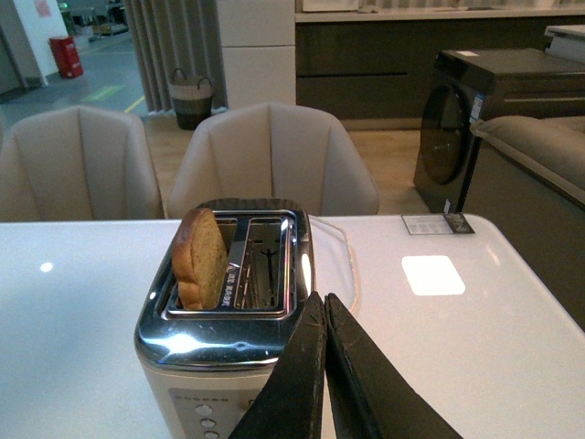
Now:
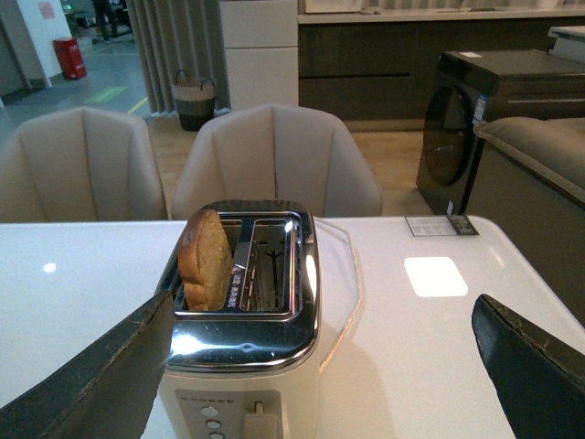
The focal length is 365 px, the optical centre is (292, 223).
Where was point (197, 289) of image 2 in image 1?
[192, 288]
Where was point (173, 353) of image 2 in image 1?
[167, 352]
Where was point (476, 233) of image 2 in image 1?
[472, 232]
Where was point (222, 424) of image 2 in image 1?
[217, 423]
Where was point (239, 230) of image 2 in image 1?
[235, 229]
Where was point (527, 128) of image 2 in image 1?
[524, 127]
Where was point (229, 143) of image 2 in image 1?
[226, 141]
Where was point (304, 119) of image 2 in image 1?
[301, 118]
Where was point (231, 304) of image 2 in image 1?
[226, 302]
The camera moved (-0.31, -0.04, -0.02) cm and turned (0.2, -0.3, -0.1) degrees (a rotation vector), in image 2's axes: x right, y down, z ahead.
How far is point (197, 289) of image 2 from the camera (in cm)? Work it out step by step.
Same point in image 1: (192, 288)
Lens distortion: small
With the camera's turn undone = (192, 288) rotated by (-0.2, 0.3, 0.1) degrees = (194, 289)
Disparity in x = 194 − 197 = -3 px, too small to triangulate
Depth ≈ 32.0 cm
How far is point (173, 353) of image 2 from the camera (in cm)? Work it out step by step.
Same point in image 1: (167, 352)
Lens distortion: small
With the camera's turn undone = (167, 352) rotated by (-0.2, 0.3, 0.1) degrees = (169, 353)
Disparity in x = 169 − 173 = -4 px, too small to triangulate
Depth ≈ 27.0 cm
